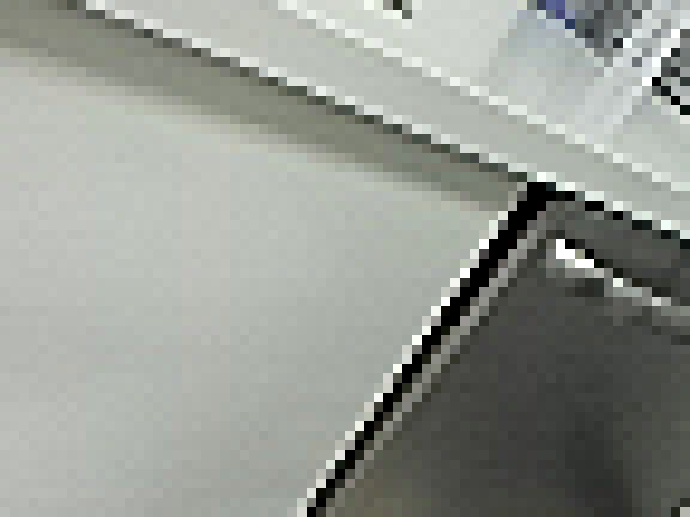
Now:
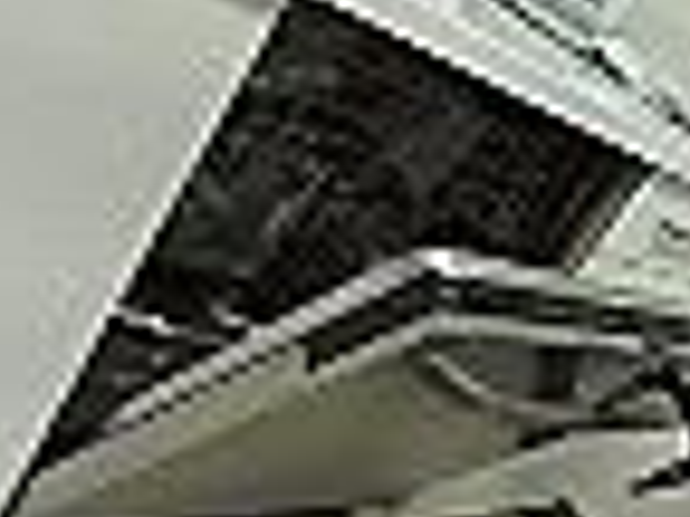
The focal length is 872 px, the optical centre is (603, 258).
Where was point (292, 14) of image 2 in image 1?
[530, 205]
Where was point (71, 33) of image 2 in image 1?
[299, 252]
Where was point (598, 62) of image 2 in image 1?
out of view
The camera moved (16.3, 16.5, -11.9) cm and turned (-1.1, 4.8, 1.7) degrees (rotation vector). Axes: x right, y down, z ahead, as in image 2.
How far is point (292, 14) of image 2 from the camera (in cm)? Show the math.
Same point in image 1: (530, 205)
Lens distortion: small
Corrected for the turn = (530, 205) rotated by (1.1, -4.8, -1.7) degrees = (454, 191)
Parallax in y = 191 − 14 = 177 px
Pixels from centre = 191 − 258 = -67 px
Depth = (focal length × move down − pixels from centre × move ahead) / parallax = (872 × 16.5 − (-67) × (-11.9)) / 177 = (14388 − 797.3) / 177 = 13590.7 / 177 = 76.8 cm
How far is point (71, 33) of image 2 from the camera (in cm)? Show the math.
Same point in image 1: (299, 252)
Lens distortion: small
Corrected for the turn = (299, 252) rotated by (1.1, -4.8, -1.7) degrees = (214, 245)
Parallax in y = 245 − 33 = 212 px
Pixels from centre = 245 − 258 = -13 px
Depth = (focal length × move down − pixels from centre × move ahead) / parallax = (872 × 16.5 − (-13) × (-11.9)) / 212 = (14388 − 154.7) / 212 = 14233.3 / 212 = 67.1 cm
